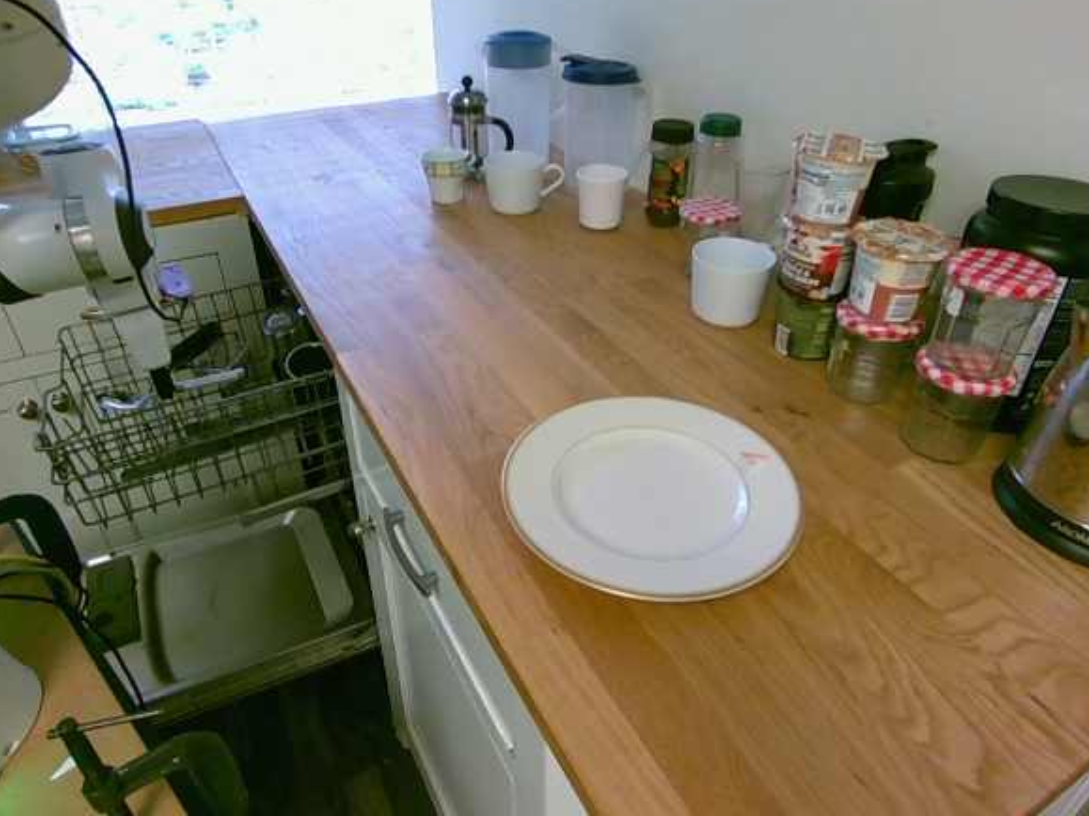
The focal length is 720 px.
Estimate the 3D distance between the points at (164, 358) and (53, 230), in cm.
19.9
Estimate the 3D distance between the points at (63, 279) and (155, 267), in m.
0.138
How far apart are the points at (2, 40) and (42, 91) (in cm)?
5.1
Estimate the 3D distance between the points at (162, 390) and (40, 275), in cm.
28.1
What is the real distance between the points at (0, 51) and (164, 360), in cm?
40.1
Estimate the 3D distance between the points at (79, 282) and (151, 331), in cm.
10.7
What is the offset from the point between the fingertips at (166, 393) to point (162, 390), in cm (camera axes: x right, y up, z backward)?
0.3, 0.6, 1.6
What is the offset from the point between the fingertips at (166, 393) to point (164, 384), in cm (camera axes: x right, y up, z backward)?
0.8, 1.4, 2.1
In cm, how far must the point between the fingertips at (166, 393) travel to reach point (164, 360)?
15.0
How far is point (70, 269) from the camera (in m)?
0.765
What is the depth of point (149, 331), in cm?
87.5
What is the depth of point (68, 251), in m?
0.756
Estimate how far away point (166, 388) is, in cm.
101.0
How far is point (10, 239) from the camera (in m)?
0.741
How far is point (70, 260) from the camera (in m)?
0.760
